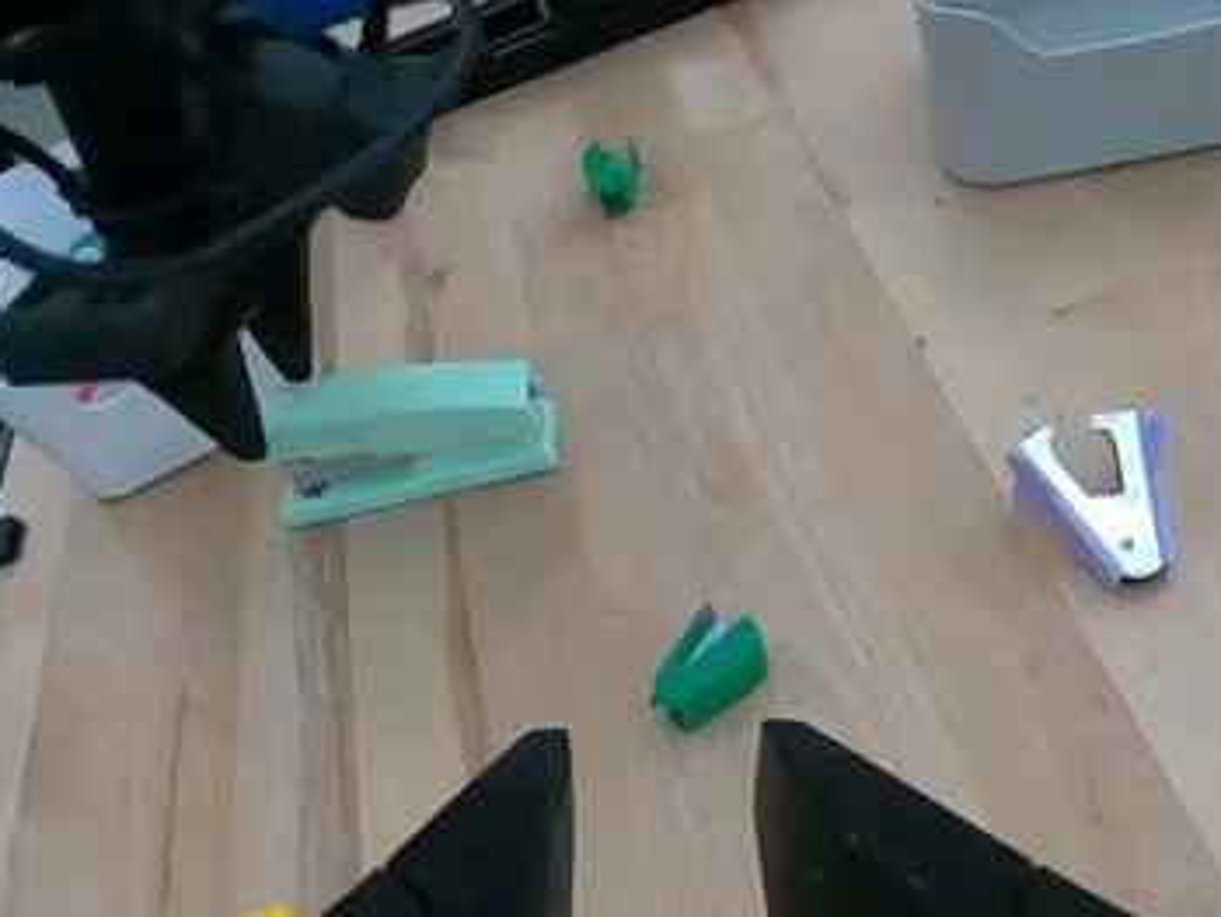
If the image were rotated 90 degrees clockwise, would the purple staple remover be above or below the mint-green stapler? Below.
Loading items starting from the right side of the image, is the mint-green stapler loaded before or after the purple staple remover? After.
